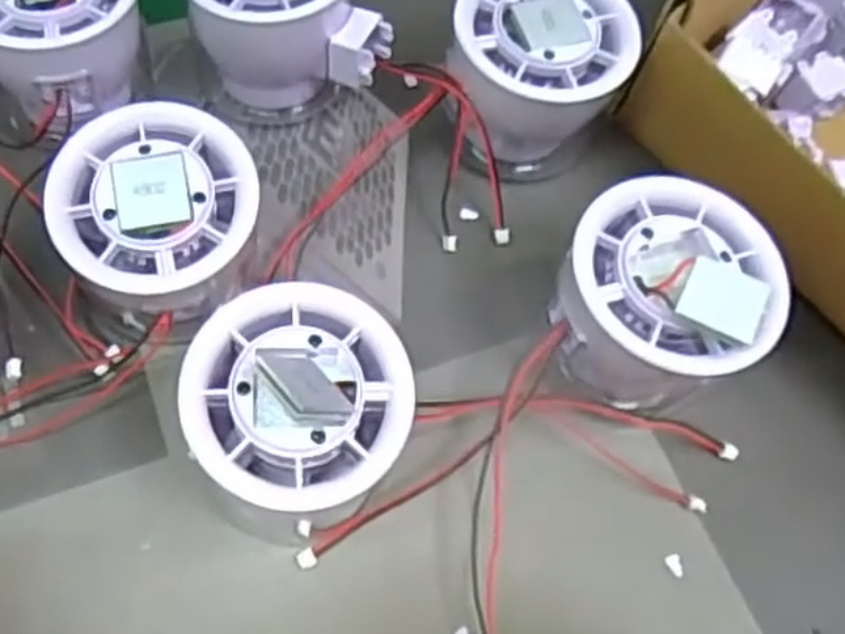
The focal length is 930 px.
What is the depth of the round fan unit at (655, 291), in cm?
27.0
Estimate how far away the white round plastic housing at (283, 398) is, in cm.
25.3
